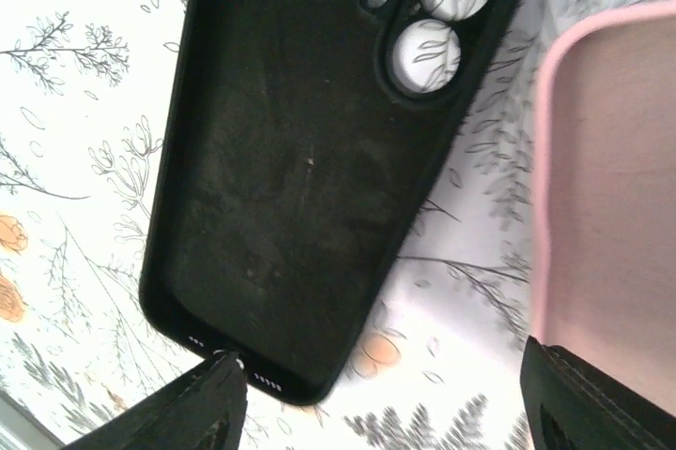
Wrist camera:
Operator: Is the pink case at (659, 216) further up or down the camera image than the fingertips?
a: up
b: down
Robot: a
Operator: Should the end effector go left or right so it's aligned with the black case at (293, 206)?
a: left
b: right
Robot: a
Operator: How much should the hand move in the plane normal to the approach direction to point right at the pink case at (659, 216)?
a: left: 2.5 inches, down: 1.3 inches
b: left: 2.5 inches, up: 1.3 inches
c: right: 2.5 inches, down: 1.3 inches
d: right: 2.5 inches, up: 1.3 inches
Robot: d
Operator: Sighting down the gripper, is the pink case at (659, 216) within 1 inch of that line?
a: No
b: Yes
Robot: a
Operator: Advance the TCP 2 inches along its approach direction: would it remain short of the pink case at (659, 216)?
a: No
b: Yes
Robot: a
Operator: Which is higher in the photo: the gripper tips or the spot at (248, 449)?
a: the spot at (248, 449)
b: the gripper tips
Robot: b
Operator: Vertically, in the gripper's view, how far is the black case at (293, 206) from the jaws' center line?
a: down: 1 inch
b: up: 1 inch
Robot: b
